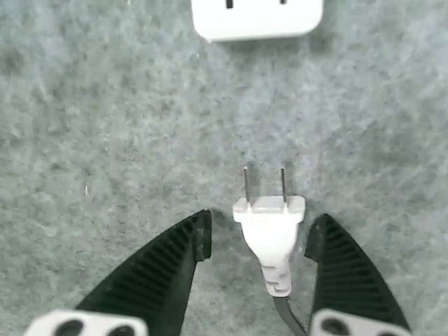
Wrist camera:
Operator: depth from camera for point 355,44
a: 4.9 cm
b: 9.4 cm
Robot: b
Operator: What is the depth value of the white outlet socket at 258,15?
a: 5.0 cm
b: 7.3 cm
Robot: b
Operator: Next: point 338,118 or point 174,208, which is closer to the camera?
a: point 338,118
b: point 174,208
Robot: a
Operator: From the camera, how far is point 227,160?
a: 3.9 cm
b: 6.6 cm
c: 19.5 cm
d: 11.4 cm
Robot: d
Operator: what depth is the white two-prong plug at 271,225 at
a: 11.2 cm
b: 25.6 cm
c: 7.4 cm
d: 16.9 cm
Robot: a
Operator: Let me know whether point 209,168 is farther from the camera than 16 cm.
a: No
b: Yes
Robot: a
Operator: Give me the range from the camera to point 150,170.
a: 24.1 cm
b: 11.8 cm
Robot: b
